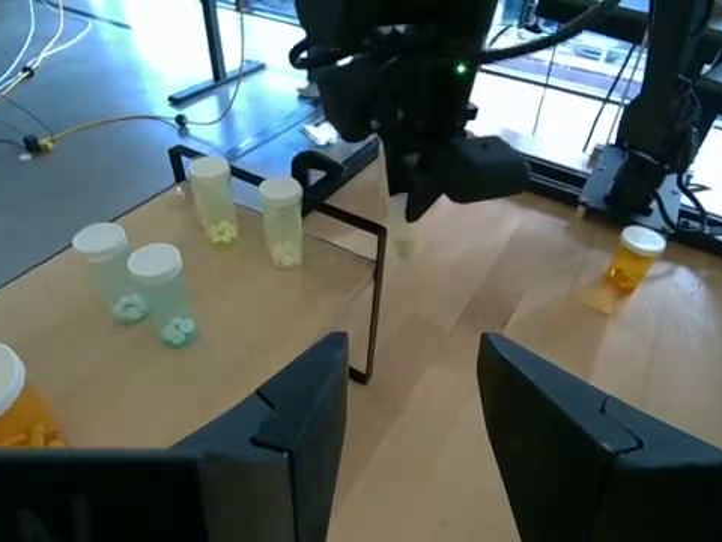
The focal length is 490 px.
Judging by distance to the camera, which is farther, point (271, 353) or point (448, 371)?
point (448, 371)

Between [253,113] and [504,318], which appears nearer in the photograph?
[504,318]

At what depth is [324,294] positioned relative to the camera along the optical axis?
1.102 feet

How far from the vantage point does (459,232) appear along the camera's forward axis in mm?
645

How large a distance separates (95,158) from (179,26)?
6.874 ft

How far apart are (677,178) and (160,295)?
71.7 centimetres

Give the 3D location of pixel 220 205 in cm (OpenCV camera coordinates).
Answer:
(-10.1, -4.7, 35.1)

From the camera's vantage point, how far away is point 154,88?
3.04 m

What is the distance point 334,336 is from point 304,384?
0.088 feet

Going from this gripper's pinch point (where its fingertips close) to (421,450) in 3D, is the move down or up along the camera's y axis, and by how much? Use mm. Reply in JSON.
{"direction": "down", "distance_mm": 133}

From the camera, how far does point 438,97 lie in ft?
1.08

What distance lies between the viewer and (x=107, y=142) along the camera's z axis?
2537mm

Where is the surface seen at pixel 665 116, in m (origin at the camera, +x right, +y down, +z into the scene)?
(0.352, -0.178, 0.554)

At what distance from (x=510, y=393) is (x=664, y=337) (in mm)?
533

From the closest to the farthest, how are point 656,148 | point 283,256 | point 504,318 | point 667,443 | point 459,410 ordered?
1. point 667,443
2. point 283,256
3. point 459,410
4. point 504,318
5. point 656,148

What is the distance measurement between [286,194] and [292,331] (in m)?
0.09

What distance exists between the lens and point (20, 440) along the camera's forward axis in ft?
0.70

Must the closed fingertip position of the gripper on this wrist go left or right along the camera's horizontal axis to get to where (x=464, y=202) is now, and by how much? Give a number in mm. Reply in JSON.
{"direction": "right", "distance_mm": 56}

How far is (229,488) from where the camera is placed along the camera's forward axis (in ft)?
0.14

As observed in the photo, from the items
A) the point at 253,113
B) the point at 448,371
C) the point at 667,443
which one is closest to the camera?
the point at 667,443

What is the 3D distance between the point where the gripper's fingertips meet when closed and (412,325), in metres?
0.41

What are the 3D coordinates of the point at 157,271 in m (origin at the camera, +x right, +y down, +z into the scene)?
(-0.107, 0.000, 0.258)

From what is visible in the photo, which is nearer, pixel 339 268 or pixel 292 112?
pixel 339 268

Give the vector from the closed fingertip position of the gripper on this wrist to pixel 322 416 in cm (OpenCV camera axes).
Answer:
(-1.8, 0.3, -3.1)

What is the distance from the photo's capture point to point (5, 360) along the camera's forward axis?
0.21m

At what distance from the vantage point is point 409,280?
1.873ft

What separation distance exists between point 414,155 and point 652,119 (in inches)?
14.70
